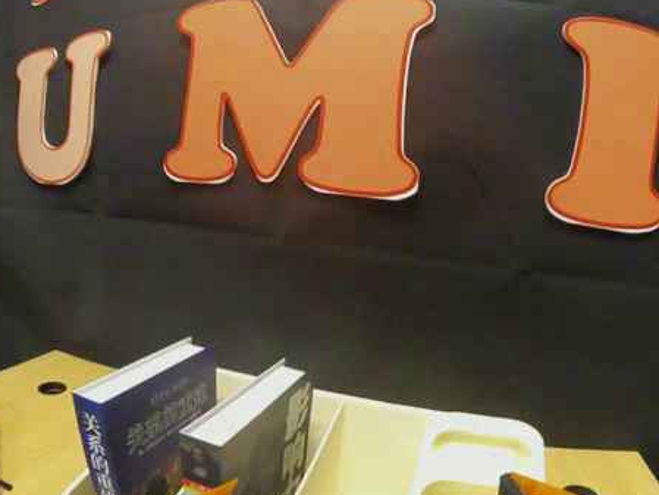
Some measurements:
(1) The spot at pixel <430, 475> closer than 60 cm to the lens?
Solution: Yes
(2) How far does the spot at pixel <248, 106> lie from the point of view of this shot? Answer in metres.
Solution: Approximately 0.578 m
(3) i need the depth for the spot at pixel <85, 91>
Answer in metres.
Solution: Approximately 0.668 m
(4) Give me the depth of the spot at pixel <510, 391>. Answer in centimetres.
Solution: Approximately 56.5 cm
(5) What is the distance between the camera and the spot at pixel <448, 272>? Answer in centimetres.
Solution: Approximately 55.2 cm
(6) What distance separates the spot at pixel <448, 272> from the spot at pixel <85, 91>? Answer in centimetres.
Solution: Approximately 64.9 cm
